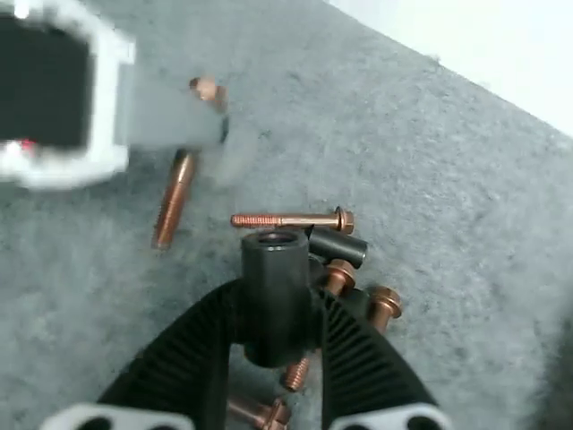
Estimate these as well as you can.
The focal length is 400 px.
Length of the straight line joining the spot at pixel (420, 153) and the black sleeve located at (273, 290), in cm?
24.5 cm

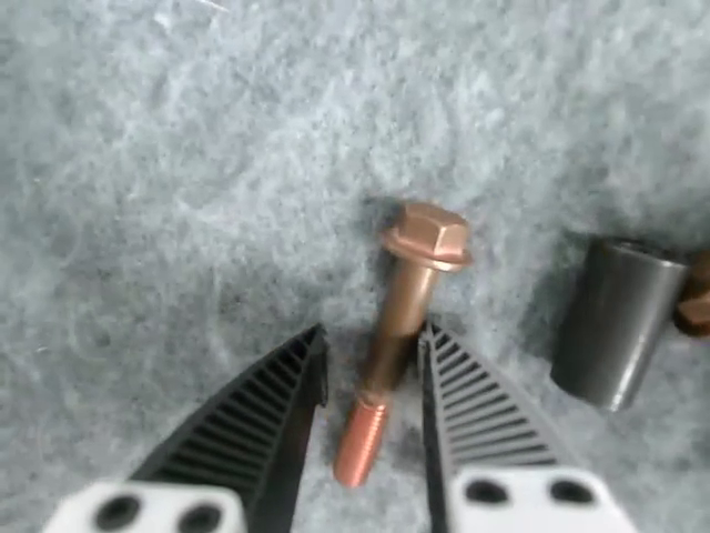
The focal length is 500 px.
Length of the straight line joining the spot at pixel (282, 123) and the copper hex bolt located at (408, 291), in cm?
4.6 cm

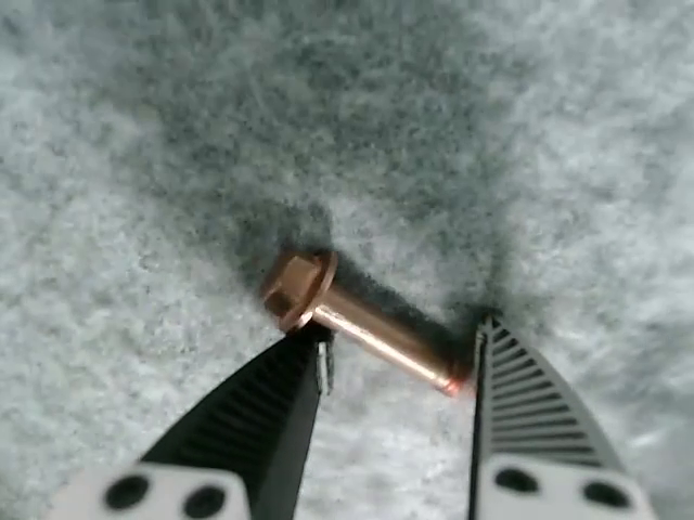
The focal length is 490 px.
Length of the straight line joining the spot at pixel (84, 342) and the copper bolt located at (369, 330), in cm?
7.2 cm

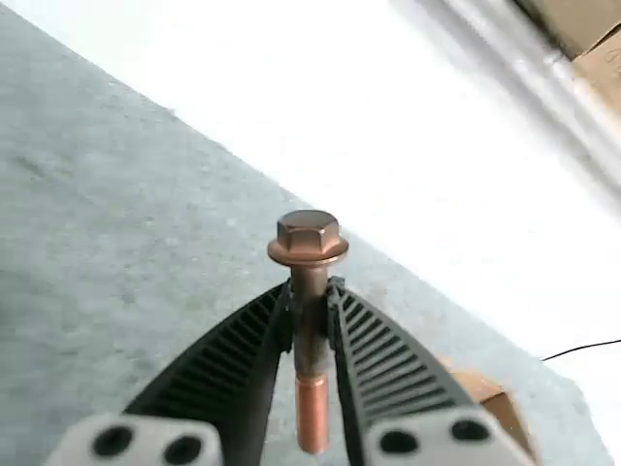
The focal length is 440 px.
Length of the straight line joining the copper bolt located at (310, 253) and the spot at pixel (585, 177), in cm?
48.5 cm

